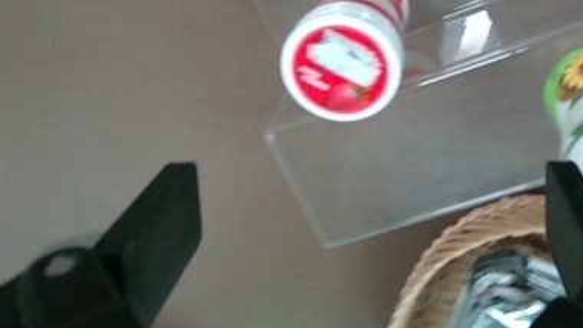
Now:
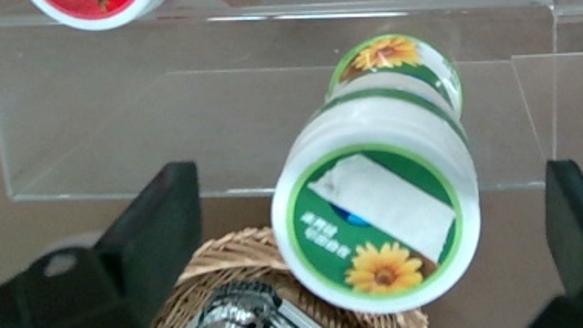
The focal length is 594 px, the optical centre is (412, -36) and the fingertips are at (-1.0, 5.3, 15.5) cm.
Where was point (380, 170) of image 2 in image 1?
out of view
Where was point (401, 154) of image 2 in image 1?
out of view
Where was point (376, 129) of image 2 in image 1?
out of view
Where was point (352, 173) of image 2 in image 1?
out of view
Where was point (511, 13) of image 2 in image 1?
out of view
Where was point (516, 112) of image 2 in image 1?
out of view
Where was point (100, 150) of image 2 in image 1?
[382, 196]
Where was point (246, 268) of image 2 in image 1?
[489, 242]
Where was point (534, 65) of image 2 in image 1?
out of view
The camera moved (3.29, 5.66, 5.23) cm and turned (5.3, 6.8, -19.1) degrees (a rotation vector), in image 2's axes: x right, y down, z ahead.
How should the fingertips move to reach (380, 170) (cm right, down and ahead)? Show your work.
Match in image 1: out of view, so can't triangulate
Estimated depth ≈ 14.8 cm
Right of the camera = (x - centre x) * depth / focal length = (380 - 412) * 14.8 / 594 = -0.8 cm
Down from the camera = (y - centre y) * depth / focal length = (170 - (-36)) * 14.8 / 594 = 5.1 cm
Offset = (right, down, depth) - fingertips = (-0.8, 5.1, 14.8) - (-1.0, 5.3, 15.5) = (0.2, -0.2, -0.7) cm
Between the fingers? yes
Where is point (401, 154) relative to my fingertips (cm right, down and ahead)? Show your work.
Match in image 1: out of view, so can't triangulate
Estimated depth ≈ 14.7 cm
Right of the camera = (x - centre x) * depth / focal length = (401 - 412) * 14.7 / 594 = -0.3 cm
Down from the camera = (y - centre y) * depth / focal length = (154 - (-36)) * 14.7 / 594 = 4.7 cm
Offset = (right, down, depth) - fingertips = (-0.3, 4.7, 14.7) - (-1.0, 5.3, 15.5) = (0.7, -0.6, -0.8) cm
Between the fingers? yes
